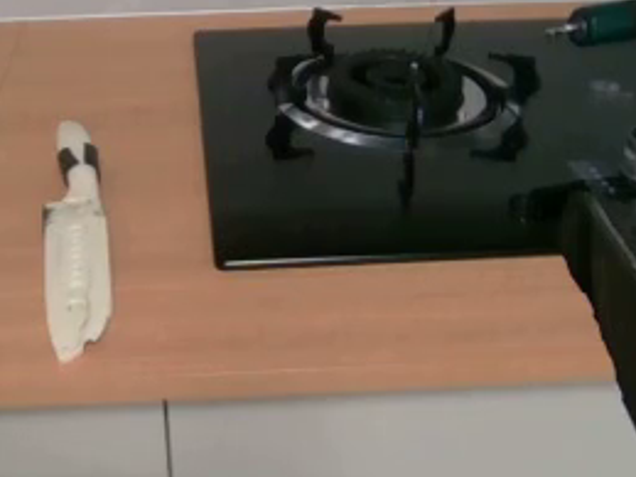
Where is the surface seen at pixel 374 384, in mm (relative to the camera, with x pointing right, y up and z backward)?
(32, -87, -486)

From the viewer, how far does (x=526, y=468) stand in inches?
24.09

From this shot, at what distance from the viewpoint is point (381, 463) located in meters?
0.578

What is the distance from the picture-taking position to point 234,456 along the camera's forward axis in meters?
0.544

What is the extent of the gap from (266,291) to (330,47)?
1.135 ft

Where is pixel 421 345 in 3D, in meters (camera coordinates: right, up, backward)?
(0.059, -0.063, -0.490)

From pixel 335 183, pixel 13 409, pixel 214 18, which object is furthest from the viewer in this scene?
pixel 214 18

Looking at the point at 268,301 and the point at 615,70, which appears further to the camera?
the point at 615,70

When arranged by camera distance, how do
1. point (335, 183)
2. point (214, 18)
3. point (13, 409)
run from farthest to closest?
point (214, 18), point (335, 183), point (13, 409)

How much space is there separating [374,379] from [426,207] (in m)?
0.157

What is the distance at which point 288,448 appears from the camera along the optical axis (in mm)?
548

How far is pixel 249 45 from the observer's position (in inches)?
31.61

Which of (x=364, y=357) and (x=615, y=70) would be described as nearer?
(x=364, y=357)

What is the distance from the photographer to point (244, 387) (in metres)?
0.469

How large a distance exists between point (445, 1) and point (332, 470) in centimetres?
64.4

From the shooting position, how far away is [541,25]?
898 millimetres

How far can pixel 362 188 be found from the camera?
607 millimetres

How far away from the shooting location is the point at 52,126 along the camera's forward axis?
25.88 inches

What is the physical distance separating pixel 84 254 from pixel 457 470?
0.310 metres

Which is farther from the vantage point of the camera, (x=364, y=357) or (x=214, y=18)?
(x=214, y=18)

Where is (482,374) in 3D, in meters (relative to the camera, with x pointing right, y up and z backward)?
(0.096, -0.082, -0.499)

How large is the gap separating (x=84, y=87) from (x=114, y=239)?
245 millimetres

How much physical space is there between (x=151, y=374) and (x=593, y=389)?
0.978ft
